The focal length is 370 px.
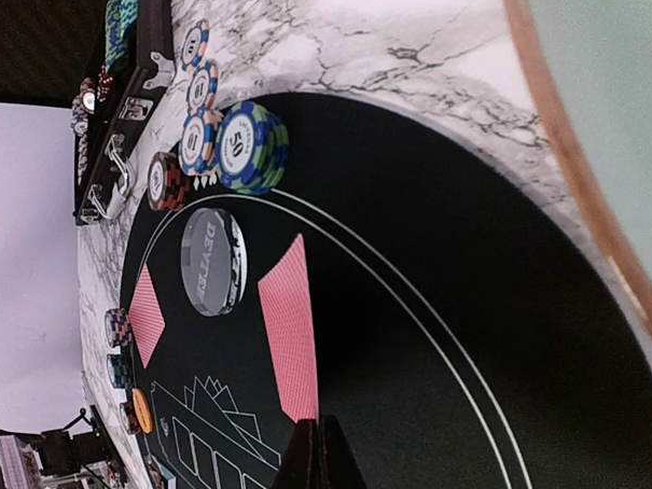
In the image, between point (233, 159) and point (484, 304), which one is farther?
point (233, 159)

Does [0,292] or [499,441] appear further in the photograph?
[0,292]

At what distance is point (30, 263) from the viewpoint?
23.04 inches

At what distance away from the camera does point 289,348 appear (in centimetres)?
16.1

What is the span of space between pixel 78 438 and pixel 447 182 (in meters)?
0.738

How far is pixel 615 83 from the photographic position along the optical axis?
0.239 feet

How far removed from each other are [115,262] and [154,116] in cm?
18.5

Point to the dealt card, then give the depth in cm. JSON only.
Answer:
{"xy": [290, 334], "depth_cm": 16.0}

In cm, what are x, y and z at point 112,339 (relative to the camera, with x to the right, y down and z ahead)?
(-21.4, 9.6, 32.3)

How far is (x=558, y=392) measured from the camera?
0.278 ft

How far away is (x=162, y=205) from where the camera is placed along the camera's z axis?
0.223 m

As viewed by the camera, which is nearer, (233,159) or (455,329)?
(455,329)

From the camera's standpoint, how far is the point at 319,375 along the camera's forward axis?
0.149 metres

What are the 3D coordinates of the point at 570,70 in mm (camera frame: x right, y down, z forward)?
(69, -49, 81)

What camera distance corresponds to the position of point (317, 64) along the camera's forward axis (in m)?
0.150

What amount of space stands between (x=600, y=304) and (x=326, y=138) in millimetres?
114

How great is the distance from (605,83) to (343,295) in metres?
0.114

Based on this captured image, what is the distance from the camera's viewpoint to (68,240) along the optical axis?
63.4 cm
